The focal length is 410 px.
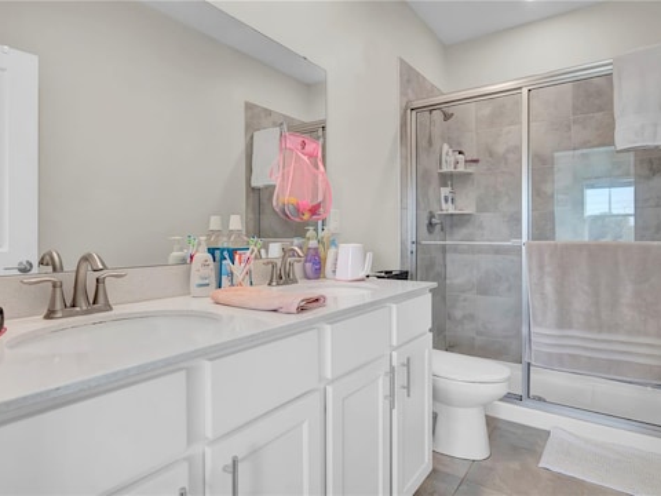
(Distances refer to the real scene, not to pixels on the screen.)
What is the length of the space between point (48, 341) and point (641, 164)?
322 cm

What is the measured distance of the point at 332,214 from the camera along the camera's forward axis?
2088 millimetres

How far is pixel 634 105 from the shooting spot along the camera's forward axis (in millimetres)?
1983

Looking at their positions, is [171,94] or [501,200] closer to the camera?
[171,94]

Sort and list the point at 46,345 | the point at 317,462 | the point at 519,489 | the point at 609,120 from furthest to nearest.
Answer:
the point at 609,120 → the point at 519,489 → the point at 317,462 → the point at 46,345

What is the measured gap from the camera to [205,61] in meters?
1.45

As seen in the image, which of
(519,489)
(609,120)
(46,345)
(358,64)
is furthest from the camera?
(609,120)

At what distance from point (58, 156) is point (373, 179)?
1.69 m

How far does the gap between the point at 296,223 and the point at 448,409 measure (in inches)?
46.1

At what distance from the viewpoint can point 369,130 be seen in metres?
2.38

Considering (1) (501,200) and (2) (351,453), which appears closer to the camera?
(2) (351,453)

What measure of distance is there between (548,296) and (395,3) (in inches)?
79.6

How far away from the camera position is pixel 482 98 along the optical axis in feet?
8.32

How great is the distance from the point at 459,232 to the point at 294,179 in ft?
6.18

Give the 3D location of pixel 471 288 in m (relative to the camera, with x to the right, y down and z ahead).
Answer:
(1.11, 0.32, 3.25)

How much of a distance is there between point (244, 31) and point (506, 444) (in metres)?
2.27

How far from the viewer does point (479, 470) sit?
1.87m

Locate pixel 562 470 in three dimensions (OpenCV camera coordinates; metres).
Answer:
(1.04, 1.00, 1.86)

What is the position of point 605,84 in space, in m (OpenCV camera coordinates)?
(1.66, -0.99, 2.52)

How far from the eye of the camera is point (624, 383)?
8.08 feet

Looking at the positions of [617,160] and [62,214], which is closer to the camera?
[62,214]

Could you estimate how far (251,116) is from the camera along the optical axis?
1633 millimetres

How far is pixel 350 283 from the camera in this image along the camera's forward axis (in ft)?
5.68
